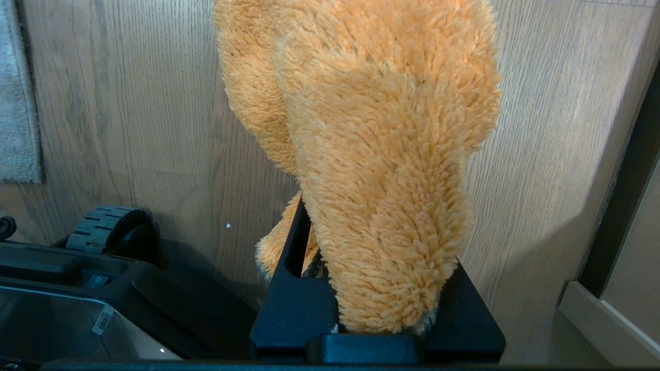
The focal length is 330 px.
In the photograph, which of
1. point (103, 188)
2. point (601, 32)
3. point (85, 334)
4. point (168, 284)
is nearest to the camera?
point (85, 334)

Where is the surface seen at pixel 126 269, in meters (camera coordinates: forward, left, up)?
(0.364, 0.224, -0.096)

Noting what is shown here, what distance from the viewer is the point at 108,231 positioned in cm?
44.5

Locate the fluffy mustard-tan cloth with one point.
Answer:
[381, 154]

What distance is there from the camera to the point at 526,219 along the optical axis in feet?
1.750

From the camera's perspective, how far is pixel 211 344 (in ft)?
1.241

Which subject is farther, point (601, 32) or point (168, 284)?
point (601, 32)

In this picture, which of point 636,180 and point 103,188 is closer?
point 636,180

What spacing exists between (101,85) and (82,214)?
22.3 cm

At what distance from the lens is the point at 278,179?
526 millimetres

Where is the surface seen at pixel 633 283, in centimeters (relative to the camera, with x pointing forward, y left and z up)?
(45.3, -42.8, -14.1)

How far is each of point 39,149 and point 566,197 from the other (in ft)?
2.783

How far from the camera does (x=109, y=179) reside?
0.539 metres

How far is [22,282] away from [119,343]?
4.26 inches

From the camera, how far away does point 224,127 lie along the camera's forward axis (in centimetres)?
50.7

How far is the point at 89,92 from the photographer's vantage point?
1.641ft

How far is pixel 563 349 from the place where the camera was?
601 mm

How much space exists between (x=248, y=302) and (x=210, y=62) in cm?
40.8
